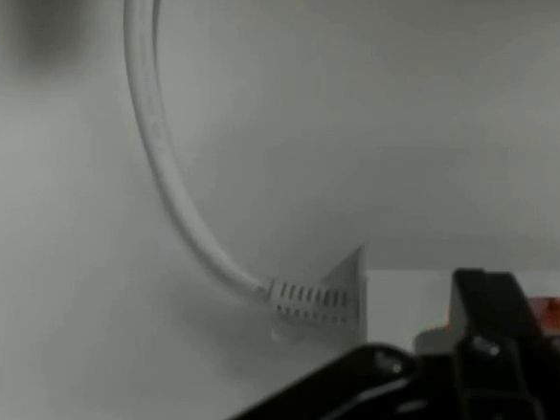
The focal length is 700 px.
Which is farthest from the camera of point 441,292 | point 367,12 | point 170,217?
point 170,217

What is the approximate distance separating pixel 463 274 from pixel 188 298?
0.390 ft

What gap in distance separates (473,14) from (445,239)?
0.074 meters

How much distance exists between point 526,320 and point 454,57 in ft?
0.374

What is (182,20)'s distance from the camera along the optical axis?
235mm

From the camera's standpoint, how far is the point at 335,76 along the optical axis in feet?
0.759

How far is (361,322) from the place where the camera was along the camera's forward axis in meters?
0.212

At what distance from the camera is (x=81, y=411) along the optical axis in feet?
0.874

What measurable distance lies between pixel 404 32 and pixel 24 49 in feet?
0.408

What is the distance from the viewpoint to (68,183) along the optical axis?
9.86 inches

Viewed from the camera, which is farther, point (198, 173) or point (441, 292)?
point (198, 173)

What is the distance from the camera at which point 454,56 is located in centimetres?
22.5

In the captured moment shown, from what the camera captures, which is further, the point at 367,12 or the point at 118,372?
the point at 118,372

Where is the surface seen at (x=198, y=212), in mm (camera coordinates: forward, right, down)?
(246, -27, 1)

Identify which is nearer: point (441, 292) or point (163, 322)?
point (441, 292)

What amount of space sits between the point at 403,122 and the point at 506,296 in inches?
3.79

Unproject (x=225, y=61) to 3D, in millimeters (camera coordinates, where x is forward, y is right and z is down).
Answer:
(236, -17, -48)

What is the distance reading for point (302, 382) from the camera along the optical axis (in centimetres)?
11.5

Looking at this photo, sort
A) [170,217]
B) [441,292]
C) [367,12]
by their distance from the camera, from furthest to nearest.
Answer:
[170,217]
[367,12]
[441,292]

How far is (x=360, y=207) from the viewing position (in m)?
0.238

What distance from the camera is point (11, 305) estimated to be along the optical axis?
0.262m

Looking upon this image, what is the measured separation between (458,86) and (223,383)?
0.437 feet

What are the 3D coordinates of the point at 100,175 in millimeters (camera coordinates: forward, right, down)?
(248, -60, -11)
